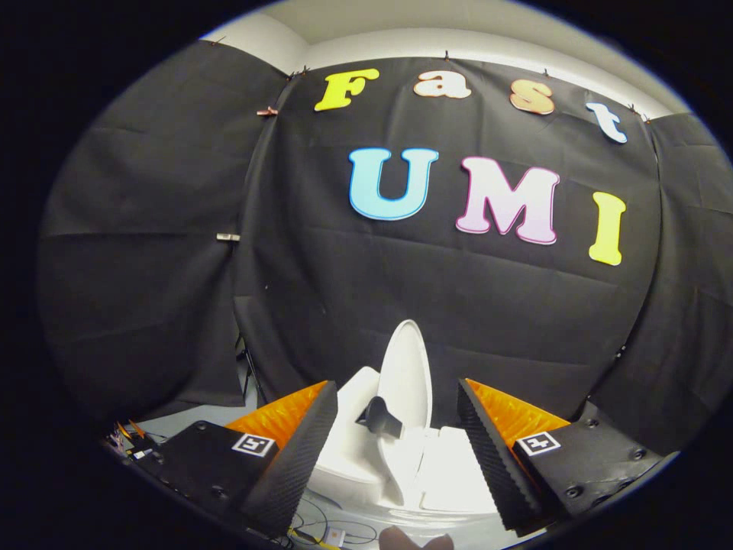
farther item, the spot at pixel (203, 259) vs the pale floor at (222, 415)	the pale floor at (222, 415)
the spot at pixel (512, 154) distance from viewpoint	67.3 cm
lens-to-spot at pixel (221, 148) distance	76.0 cm
